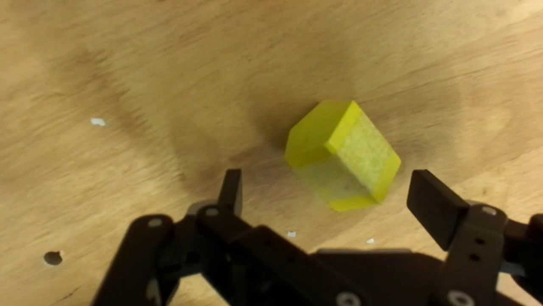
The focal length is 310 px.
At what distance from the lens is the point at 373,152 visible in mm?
140

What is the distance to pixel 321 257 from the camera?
92mm

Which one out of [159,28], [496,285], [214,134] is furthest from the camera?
[214,134]

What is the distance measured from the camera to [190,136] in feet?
0.53

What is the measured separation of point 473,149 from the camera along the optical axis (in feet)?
0.59

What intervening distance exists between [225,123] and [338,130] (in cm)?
5.9

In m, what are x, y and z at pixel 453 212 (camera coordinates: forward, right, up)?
(0.125, 0.073, -0.023)

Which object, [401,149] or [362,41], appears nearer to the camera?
[362,41]

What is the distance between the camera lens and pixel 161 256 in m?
0.09

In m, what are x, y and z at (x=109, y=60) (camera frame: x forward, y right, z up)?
(0.143, -0.075, 0.043)

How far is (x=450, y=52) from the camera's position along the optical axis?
15.9cm

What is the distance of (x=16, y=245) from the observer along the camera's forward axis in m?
0.17

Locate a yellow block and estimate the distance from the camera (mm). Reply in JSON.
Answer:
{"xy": [343, 154], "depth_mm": 130}

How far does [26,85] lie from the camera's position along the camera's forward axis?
5.61 inches

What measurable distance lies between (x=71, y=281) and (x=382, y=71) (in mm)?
210

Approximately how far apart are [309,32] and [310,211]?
0.323 feet

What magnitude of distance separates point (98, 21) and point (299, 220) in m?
0.14
